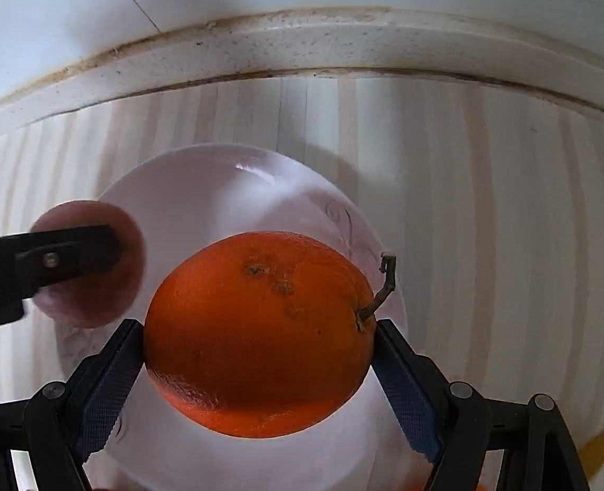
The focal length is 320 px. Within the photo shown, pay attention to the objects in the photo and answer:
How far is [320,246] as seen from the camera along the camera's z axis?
106 millimetres

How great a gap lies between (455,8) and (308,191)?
143 mm

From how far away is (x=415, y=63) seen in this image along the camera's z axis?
0.178 meters

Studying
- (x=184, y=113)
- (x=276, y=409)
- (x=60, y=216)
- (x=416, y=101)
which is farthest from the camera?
(x=184, y=113)

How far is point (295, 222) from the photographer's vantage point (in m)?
0.167

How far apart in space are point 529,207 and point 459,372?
107 millimetres

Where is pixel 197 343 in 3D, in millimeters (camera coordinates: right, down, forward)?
(-28, 27, 84)

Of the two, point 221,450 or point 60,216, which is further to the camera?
point 221,450

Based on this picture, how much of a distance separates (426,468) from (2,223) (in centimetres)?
41.8

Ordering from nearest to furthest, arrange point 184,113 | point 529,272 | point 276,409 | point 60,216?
point 276,409
point 60,216
point 529,272
point 184,113

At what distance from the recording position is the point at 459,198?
0.173m

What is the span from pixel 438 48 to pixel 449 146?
6.2 centimetres

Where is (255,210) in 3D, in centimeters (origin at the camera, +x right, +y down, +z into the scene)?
(-2.5, -1.9, 17.5)

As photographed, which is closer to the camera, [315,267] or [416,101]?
[315,267]

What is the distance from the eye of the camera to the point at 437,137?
17.9 centimetres

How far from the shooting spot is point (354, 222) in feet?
0.490

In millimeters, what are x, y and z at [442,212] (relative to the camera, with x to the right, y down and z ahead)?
(81, -18, 174)

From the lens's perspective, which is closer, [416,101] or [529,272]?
[529,272]

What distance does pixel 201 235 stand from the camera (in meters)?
0.185

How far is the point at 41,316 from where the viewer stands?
202 mm

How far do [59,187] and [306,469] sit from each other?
0.909 feet

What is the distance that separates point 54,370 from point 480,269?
31.7 centimetres

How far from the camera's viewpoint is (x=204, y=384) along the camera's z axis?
0.272 feet
